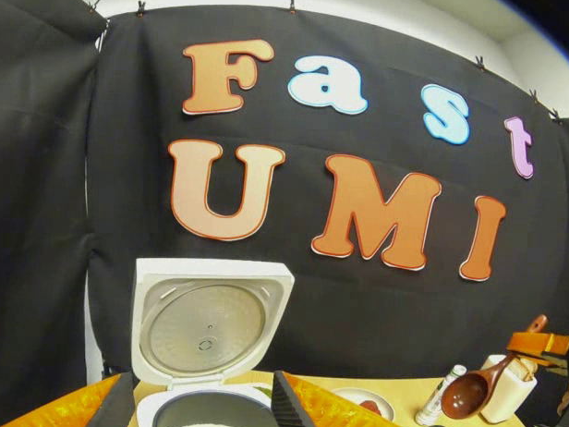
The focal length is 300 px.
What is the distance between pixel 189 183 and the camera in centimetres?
72.0

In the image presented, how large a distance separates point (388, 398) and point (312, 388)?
2.315 feet

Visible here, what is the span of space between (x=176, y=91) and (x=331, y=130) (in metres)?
0.427

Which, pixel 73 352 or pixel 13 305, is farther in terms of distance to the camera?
pixel 73 352

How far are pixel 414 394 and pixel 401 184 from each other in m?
0.642

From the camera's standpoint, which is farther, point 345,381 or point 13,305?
point 345,381

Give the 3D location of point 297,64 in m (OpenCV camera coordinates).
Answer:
(0.067, -0.473, 0.735)

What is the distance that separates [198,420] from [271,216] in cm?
55.3

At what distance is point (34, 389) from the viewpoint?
470mm

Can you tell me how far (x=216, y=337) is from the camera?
0.417 m

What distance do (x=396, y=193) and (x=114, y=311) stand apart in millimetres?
953

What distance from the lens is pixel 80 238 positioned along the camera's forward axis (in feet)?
2.494

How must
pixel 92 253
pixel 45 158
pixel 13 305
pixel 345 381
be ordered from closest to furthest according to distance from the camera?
pixel 13 305, pixel 45 158, pixel 345 381, pixel 92 253

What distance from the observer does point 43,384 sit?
1.711ft

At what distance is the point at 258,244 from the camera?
73.3 centimetres

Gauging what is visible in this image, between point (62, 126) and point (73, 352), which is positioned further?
point (73, 352)

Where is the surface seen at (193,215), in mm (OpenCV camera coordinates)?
(-228, 4, 722)

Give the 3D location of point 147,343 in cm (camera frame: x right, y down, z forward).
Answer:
(-18.8, 20.8, 34.7)

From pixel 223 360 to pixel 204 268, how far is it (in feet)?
0.757

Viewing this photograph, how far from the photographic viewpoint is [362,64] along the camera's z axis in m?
0.742

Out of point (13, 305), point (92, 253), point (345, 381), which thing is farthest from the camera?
point (92, 253)

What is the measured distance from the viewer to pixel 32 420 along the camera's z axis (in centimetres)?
5.2

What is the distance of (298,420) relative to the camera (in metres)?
0.091
